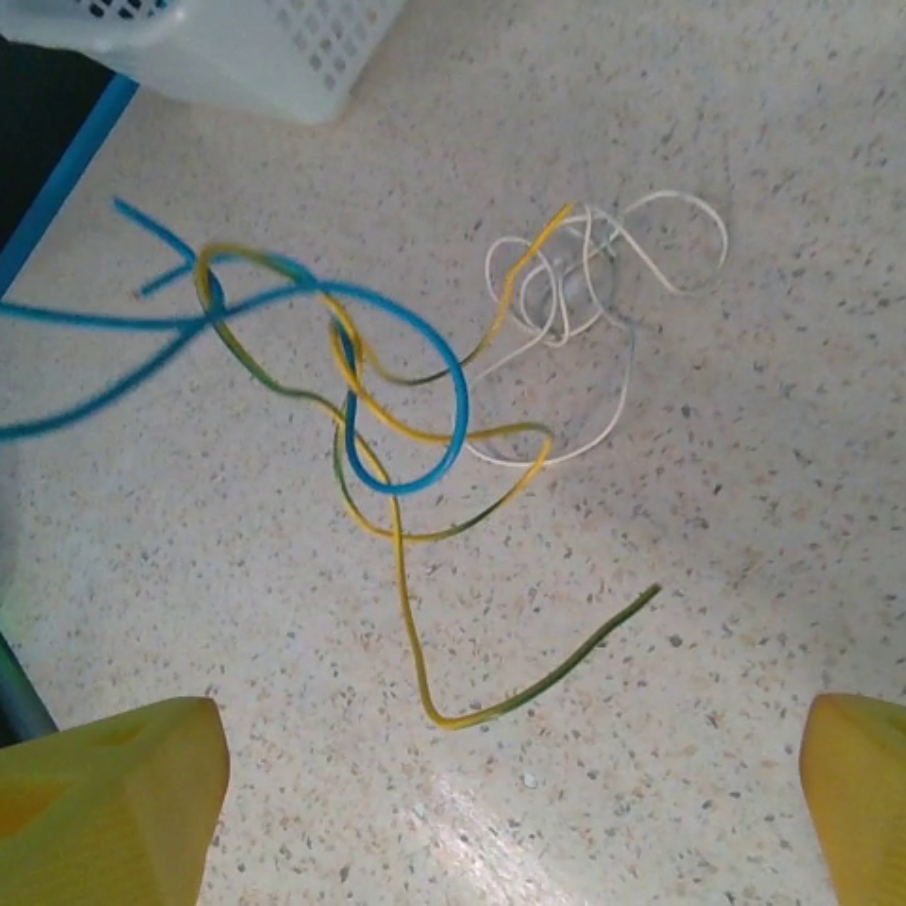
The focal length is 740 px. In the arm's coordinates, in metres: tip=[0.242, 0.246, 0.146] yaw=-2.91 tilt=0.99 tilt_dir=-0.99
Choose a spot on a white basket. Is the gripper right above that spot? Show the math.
White basket: pixel (278, 57)
Spot straight below the gripper: (741, 772)
Error right in the image ≈ -0.157 m
Error up in the image ≈ 0.316 m
Image right, in the arm's axes = (cos(yaw), sin(yaw)) = (cos(-2.91), sin(-2.91)) = (-0.973, -0.230)
Image up, in the arm's axes = (-sin(yaw), cos(yaw)) = (0.230, -0.973)
Move = error right × image right + error up × image up = -0.157 × (-0.973, -0.230) + 0.316 × (0.230, -0.973) = (0.225, -0.271) m
Target = tip + move = (0.242, 0.246) + (0.225, -0.271) = (0.467, -0.025) m
Length of the move = √(0.225² + (-0.271)²) = 0.352 m
Lined up (within 0.02 m)? 0.352 ≥ 0.02, so no
